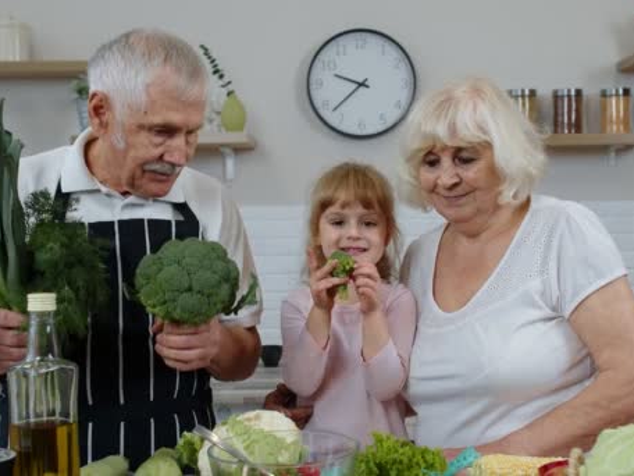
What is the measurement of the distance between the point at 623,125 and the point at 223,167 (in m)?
1.72

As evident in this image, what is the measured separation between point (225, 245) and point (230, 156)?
1.88 meters

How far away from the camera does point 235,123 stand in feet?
12.4

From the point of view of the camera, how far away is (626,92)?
3.80 metres

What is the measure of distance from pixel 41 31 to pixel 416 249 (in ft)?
8.21

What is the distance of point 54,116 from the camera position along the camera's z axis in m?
4.01

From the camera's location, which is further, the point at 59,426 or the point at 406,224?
the point at 406,224

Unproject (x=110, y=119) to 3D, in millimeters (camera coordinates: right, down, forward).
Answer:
(-406, -234, 1815)

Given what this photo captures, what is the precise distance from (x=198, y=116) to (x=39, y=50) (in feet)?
7.98

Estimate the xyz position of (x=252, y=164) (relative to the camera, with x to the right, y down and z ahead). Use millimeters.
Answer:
(-281, -318, 3990)

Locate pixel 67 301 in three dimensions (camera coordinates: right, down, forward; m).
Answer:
(-0.43, 0.11, 1.59)

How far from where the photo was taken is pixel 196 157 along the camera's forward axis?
399 cm

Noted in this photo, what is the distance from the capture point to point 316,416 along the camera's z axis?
2060 mm

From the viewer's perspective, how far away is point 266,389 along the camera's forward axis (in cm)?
330

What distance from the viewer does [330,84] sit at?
3.95m

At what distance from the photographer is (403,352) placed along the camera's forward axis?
1941mm

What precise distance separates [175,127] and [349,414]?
2.41 ft

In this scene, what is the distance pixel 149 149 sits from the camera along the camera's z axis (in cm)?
179

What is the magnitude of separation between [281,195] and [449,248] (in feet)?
6.71

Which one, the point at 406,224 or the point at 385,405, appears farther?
the point at 406,224

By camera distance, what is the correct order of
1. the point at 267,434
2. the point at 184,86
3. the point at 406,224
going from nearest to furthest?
1. the point at 267,434
2. the point at 184,86
3. the point at 406,224

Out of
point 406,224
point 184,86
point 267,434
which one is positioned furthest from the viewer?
point 406,224

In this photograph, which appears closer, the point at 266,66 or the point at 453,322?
the point at 453,322
